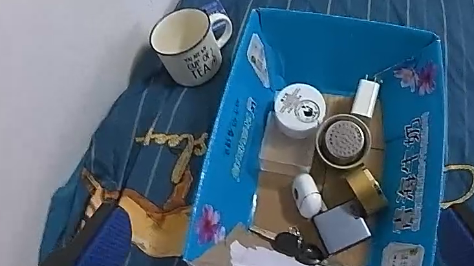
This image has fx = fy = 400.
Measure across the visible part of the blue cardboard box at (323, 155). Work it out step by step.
Actual size: about 27.5 cm
Edge pixels: (212, 135), (443, 178)
Apparent size = sqrt((443 - 212)^2 + (178 - 135)^2) = 235 px
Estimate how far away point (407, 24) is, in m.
0.65
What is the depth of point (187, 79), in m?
0.59
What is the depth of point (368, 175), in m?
0.47
